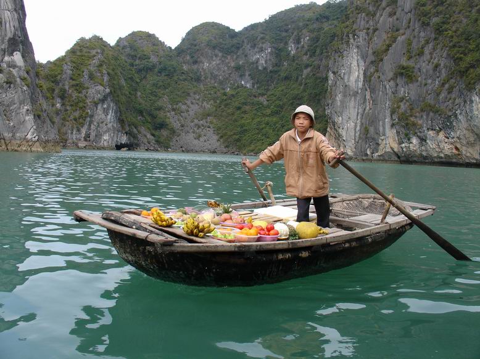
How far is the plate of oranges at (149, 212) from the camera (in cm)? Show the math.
Opposite edges: (140, 215), (159, 210)
True size: about 26.6 cm
Size in pixels = sqrt((159 - 140)^2 + (215 - 210)^2) = 20 px
Focal length: about 390 px
Depth = focal length * true size / size in pixels = 390 * 26.6 / 20 = 518.7 cm
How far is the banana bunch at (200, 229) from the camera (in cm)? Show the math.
Opposite edges: (183, 223), (213, 230)
True size: about 34.7 cm
Size in pixels = sqrt((213 - 183)^2 + (230 - 223)^2) = 31 px
Depth = focal length * true size / size in pixels = 390 * 34.7 / 31 = 436.5 cm
